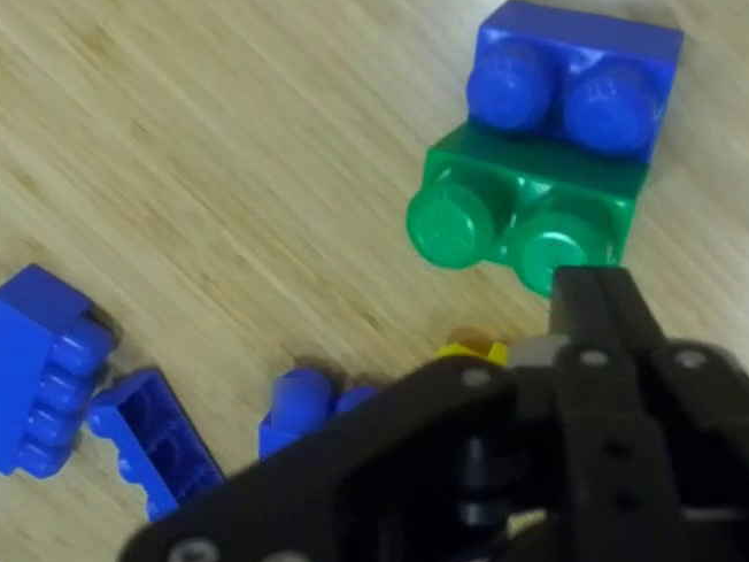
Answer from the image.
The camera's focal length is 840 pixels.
Measured point to point, the square blue block seen at column 137, row 417 and the blue brick seen at column 45, row 346 are 57mm apart.
Checking the blue brick seen at column 45, row 346 against the green block seen at column 525, row 202, the farther from the camera turns out to be the blue brick.
Lengthwise, the green block seen at column 525, row 202 comes in at around 62mm.
